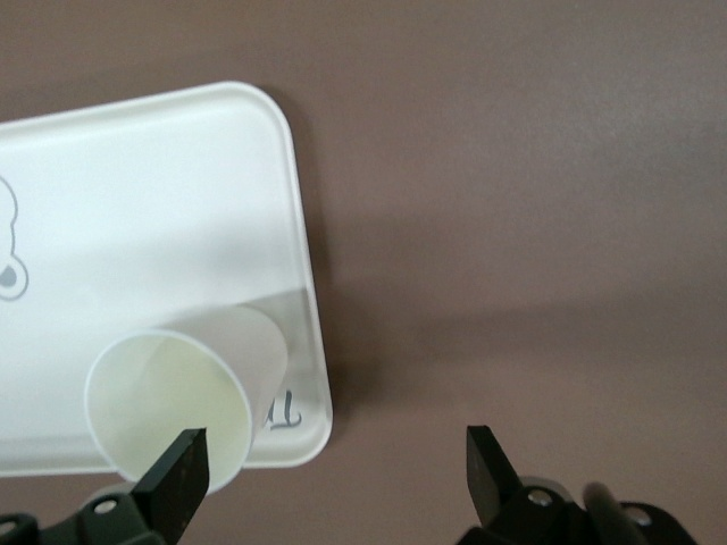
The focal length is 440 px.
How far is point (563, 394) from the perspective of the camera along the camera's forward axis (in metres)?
0.247

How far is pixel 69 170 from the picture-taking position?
0.259 meters

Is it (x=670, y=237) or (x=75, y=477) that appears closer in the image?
(x=670, y=237)

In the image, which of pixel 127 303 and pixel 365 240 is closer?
pixel 365 240

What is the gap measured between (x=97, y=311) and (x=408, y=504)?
0.752 feet

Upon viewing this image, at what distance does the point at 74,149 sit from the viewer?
0.257m

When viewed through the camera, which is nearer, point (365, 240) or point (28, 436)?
point (365, 240)

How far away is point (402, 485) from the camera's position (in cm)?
26.9

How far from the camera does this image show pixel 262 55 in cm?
23.7

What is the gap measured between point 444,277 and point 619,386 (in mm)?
114

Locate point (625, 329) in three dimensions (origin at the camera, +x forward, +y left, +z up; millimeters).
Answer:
(236, -140, -30)

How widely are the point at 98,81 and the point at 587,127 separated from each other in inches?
10.69

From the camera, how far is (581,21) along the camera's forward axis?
0.214 meters

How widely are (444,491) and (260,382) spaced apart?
0.461 ft

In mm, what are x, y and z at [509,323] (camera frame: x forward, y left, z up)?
(244, -80, -27)

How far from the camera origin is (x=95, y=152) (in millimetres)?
255

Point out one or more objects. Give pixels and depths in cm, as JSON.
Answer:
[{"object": "cup", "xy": [170, 397], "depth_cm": 23.2}]

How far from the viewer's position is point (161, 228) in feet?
0.847
